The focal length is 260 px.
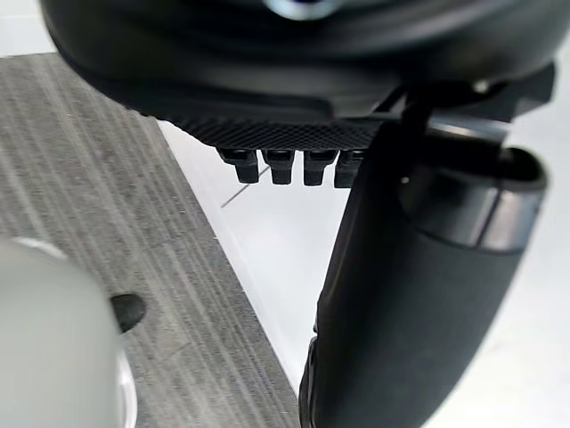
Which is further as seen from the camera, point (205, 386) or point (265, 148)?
point (205, 386)

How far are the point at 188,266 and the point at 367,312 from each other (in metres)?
0.598

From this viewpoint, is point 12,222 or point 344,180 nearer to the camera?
point 344,180

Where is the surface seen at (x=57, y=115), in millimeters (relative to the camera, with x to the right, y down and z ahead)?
(-465, -214, 504)

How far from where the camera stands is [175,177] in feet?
1.965

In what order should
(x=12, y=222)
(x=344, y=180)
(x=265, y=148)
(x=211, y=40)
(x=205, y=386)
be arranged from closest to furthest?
(x=211, y=40), (x=265, y=148), (x=344, y=180), (x=12, y=222), (x=205, y=386)

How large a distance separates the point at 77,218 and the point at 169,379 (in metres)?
0.357

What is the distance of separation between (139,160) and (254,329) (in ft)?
1.500

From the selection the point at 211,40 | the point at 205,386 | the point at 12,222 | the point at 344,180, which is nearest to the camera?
the point at 211,40

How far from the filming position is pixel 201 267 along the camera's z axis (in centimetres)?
59.6

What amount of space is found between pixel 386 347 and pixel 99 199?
62.5 centimetres

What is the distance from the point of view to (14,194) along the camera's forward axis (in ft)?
1.484

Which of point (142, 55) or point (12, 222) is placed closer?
point (142, 55)

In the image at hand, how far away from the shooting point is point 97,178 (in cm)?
52.1

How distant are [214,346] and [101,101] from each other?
0.567m

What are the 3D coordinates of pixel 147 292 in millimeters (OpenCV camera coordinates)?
(-306, 130, 535)

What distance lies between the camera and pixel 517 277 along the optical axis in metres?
0.190

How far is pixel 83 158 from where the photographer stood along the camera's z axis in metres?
0.514

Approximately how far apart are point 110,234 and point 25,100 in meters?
0.289

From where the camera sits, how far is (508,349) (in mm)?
215

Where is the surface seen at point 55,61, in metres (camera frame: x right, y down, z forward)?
(-0.484, -0.328, 0.514)

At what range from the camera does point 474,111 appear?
0.044m

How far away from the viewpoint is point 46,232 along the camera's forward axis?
0.468 meters
